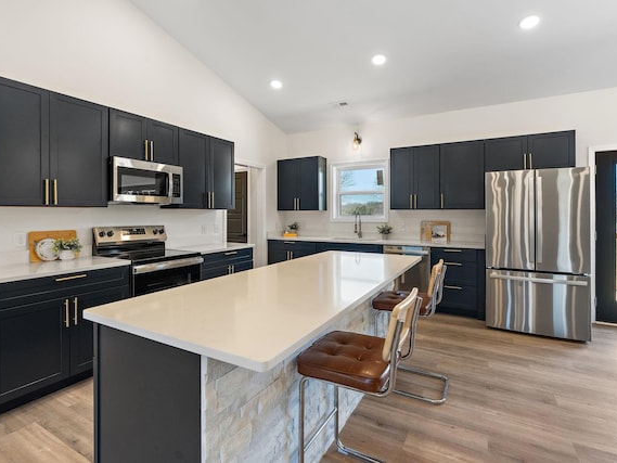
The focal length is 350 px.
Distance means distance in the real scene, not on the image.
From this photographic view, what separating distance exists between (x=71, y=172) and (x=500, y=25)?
3813 millimetres

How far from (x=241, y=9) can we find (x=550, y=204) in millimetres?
3558

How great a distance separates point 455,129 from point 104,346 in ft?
15.6

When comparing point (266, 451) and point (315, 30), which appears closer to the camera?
point (266, 451)

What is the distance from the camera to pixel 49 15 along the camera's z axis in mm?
2836

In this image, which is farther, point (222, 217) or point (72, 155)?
point (222, 217)

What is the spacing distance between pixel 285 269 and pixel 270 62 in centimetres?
278

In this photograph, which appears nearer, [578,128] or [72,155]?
[72,155]

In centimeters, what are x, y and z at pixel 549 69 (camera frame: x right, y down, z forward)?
(250, -168, 371)

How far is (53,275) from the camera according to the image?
2363 mm

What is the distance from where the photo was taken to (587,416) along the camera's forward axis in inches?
88.1

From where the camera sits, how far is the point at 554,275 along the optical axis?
359cm

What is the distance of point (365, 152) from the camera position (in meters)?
5.37

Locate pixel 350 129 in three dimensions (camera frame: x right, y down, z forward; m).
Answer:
(0.65, -1.59, 5.48)

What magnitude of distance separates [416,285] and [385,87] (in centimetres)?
252

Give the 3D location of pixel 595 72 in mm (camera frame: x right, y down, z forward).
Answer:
(2970, -1649, 3692)

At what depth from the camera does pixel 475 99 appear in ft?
14.5

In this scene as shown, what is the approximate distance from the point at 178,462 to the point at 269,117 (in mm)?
5032

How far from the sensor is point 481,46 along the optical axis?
3.38 metres

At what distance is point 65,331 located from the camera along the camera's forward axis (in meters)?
2.45

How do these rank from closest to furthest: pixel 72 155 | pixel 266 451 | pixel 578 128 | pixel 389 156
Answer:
pixel 266 451 → pixel 72 155 → pixel 578 128 → pixel 389 156

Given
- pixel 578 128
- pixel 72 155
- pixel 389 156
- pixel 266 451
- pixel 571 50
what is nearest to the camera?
pixel 266 451

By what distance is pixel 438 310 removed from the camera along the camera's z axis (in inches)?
180
